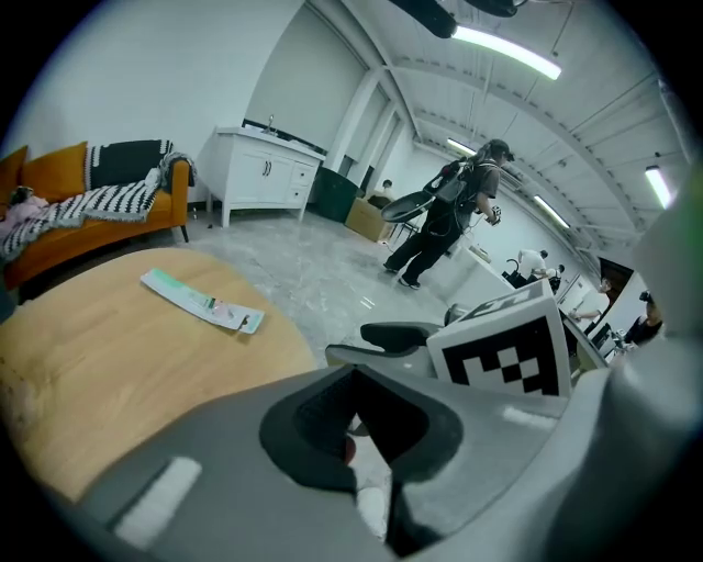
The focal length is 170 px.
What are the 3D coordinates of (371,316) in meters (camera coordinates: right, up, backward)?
(0.114, -0.213, -1.049)

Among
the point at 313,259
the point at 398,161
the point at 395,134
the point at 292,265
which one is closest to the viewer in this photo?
the point at 292,265

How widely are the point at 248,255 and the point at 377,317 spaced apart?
0.97 m

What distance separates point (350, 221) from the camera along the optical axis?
7.786ft

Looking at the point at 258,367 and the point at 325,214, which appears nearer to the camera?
the point at 258,367

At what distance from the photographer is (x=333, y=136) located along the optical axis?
83.64 inches

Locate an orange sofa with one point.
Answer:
(97, 235)

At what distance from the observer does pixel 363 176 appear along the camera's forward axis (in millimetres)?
3176

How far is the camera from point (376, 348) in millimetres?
851

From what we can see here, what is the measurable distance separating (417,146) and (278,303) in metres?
5.62

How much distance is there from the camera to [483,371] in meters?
0.06

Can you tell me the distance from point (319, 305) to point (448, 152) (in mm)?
5460

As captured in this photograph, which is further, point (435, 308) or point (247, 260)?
point (435, 308)

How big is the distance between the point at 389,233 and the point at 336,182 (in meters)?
1.20

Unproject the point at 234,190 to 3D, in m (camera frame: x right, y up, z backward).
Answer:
(-0.952, 0.746, -1.055)

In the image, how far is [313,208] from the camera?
8.501 feet

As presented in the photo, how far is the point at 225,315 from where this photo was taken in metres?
0.20

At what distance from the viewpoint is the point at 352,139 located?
97.37 inches
